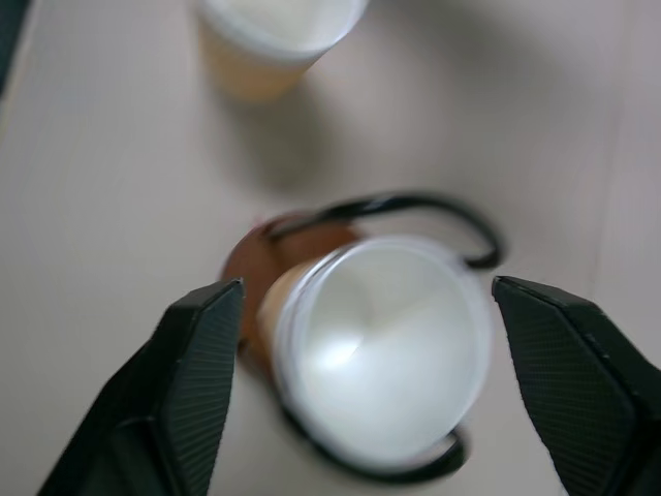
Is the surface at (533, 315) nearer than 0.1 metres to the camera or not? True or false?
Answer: True
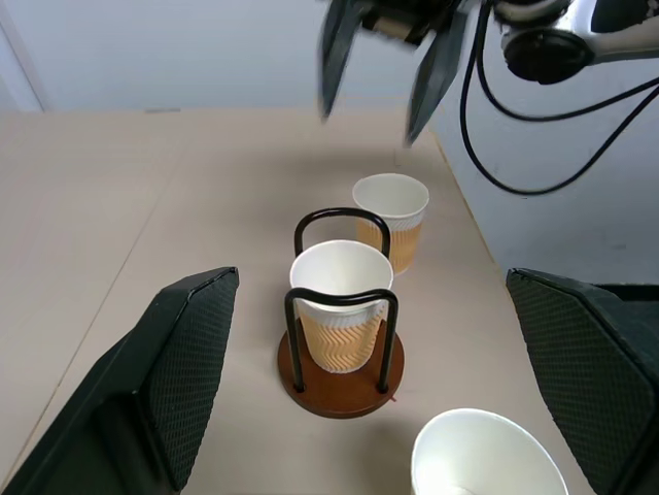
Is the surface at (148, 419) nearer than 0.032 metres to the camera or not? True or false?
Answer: False
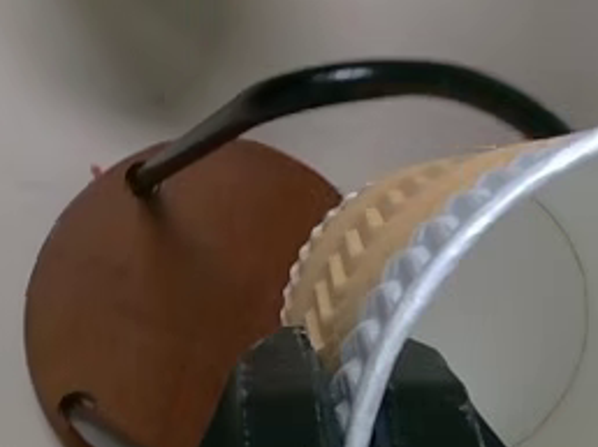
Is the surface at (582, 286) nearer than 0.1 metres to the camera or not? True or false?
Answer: False
